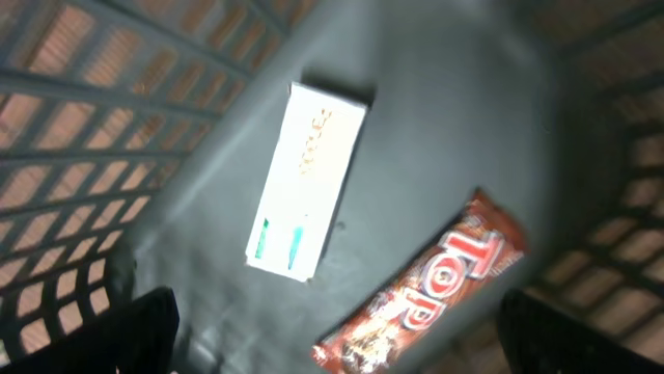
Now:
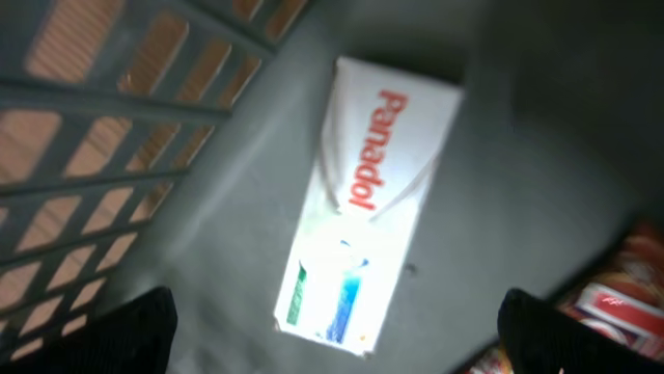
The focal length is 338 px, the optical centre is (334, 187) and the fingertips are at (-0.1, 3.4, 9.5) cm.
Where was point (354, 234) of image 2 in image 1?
[300, 195]
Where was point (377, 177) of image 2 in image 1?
[314, 159]
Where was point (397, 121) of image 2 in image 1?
[327, 124]
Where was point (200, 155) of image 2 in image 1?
[199, 143]
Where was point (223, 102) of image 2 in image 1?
[218, 109]
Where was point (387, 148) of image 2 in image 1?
[320, 141]
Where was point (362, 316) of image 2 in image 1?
[304, 251]
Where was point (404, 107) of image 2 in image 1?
[331, 116]
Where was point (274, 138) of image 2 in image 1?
[250, 134]
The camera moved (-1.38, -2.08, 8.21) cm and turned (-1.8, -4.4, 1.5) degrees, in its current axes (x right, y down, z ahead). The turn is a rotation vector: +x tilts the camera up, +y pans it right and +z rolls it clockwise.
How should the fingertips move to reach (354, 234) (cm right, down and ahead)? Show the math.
In image 1: (300, 195)
Lens distortion: small
Corrected for the turn = (300, 195) rotated by (1.8, 4.4, -1.5) degrees = (326, 185)
Shift in y = 185 - 234 = -49 px
Pixels from centre = 185 - 187 = -2 px
Depth = (focal length * move down - pixels from centre * move ahead) / shift = (338 * (-2.08) - (-2) * 8.21) / (-49) = (-703.04 - (-16.42)) / (-49) = -686.62 / (-49) = 14.0 cm
Right of the camera = (x - centre x) * depth / focal length = (354 - 334) * 14.0 / 338 = 0.8 cm
Down from the camera = (y - centre y) * depth / focal length = (234 - 187) * 14.0 / 338 = 1.9 cm
From the fingertips = (right, down, depth) - fingertips = (0.8, 1.9, 14.0) - (-0.1, 3.4, 9.5) = (0.9, -1.5, 4.5) cm
Is that point where the fingertips would close? no
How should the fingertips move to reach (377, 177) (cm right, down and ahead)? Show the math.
In image 1: (314, 159)
Lens distortion: small
Corrected for the turn = (314, 159) rotated by (1.8, 4.4, -1.5) degrees = (339, 149)
Shift in x = 339 - 377 = -38 px
Pixels from centre = 339 - 334 = 5 px
Depth = (focal length * move right - pixels from centre * move ahead) / shift = (338 * (-1.38) - 5 * 8.21) / (-38) = (-466.44 - 41.05) / (-38) = -507.49 / (-38) = 13.4 cm
Right of the camera = (x - centre x) * depth / focal length = (377 - 334) * 13.4 / 338 = 1.7 cm
Down from the camera = (y - centre y) * depth / focal length = (177 - 187) * 13.4 / 338 = -0.4 cm
From the fingertips = (right, down, depth) - fingertips = (1.7, -0.4, 13.4) - (-0.1, 3.4, 9.5) = (1.8, -3.8, 3.9) cm
Is that point where the fingertips would close? no
